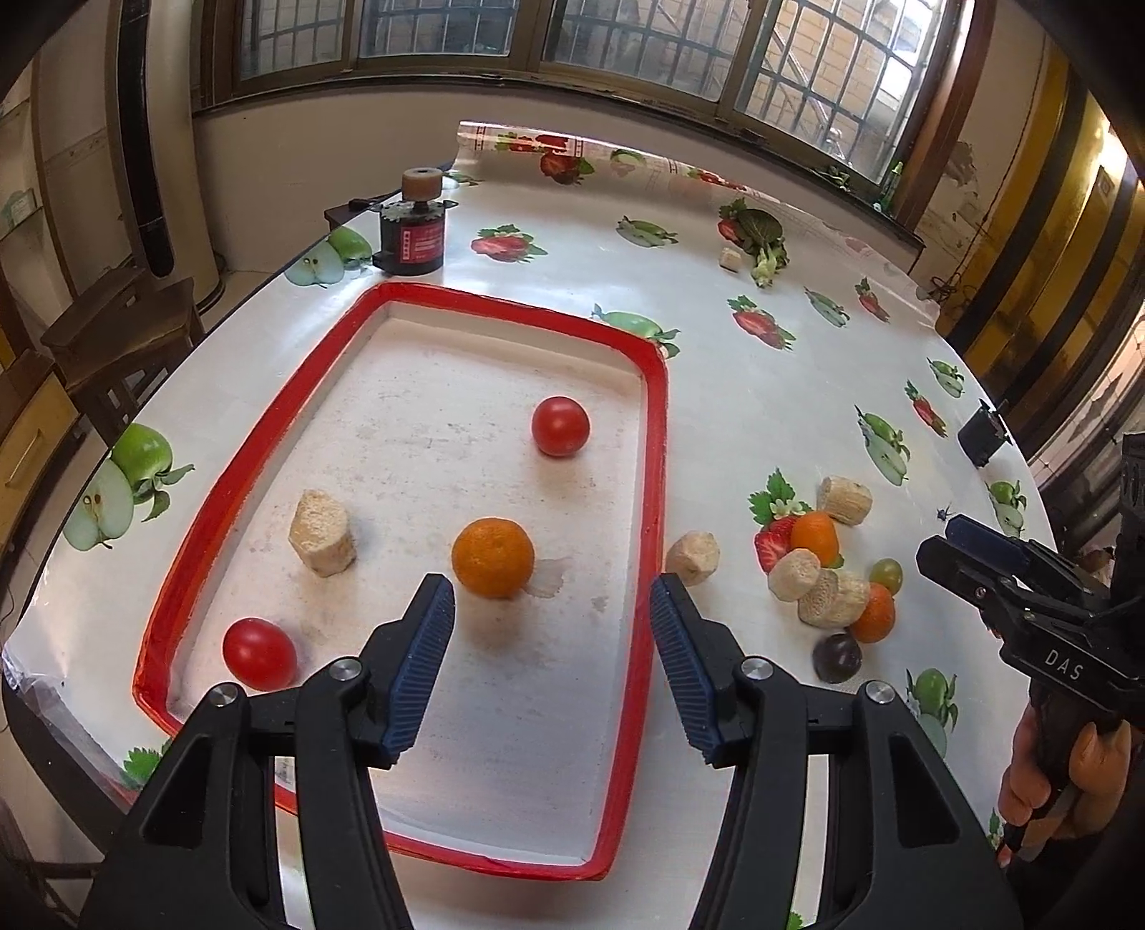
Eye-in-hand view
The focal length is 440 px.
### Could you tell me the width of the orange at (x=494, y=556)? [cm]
3.4 cm

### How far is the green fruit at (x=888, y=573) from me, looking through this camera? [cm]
21.6 cm

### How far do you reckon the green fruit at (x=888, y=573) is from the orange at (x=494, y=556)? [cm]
24.5 cm

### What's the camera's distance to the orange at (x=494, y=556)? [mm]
175 mm

